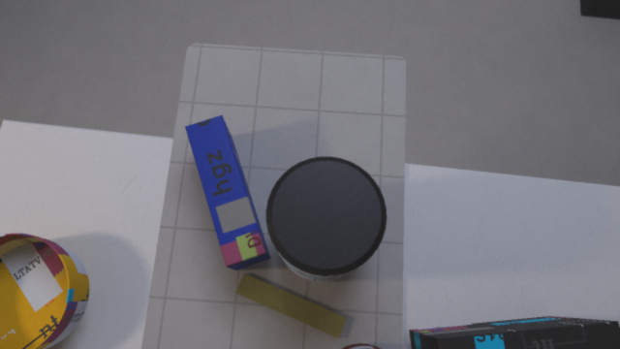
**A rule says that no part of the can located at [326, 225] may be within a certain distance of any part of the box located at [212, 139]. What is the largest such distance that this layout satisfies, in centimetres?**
0.8

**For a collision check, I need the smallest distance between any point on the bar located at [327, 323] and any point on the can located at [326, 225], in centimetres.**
1.5

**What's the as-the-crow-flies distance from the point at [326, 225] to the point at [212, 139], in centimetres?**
12.8

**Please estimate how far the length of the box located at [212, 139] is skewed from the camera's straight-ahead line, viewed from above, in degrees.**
20

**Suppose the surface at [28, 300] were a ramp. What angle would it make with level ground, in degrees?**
0

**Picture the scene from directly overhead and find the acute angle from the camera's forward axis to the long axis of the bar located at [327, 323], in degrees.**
69

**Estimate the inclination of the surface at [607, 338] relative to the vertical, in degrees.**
90

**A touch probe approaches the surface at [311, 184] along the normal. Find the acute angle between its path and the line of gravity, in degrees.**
0

